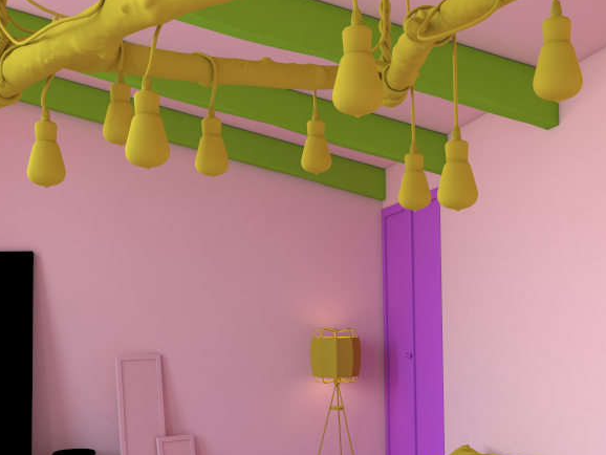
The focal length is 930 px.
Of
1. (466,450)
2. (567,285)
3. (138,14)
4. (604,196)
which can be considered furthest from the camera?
(466,450)

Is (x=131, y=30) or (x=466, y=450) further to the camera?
(x=466, y=450)

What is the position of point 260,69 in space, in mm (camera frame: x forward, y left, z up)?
(2916, 132, 486)

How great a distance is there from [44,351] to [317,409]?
2.50 meters

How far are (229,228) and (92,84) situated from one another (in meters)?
1.72

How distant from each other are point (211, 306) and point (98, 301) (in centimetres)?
101

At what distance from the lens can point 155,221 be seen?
27.4ft

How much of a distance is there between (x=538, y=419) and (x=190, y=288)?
12.8ft

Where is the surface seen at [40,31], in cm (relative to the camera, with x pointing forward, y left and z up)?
(230, 64, 48)

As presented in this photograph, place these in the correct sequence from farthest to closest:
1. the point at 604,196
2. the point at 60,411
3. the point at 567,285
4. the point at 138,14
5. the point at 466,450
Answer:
1. the point at 60,411
2. the point at 466,450
3. the point at 567,285
4. the point at 604,196
5. the point at 138,14

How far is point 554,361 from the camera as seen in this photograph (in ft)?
16.8

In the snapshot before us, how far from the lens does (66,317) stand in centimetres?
814

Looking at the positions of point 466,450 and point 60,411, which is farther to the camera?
point 60,411

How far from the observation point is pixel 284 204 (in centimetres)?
857

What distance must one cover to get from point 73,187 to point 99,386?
1.78 metres

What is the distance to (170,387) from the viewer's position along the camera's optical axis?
825 cm

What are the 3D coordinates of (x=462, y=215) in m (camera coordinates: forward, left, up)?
(6.58, -1.12, 0.08)

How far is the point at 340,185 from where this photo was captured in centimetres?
854

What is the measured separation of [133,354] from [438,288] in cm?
287

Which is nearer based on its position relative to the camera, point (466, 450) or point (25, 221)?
point (466, 450)

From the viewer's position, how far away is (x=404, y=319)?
26.4 ft

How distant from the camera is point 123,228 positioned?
326 inches

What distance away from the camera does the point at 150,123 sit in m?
2.11
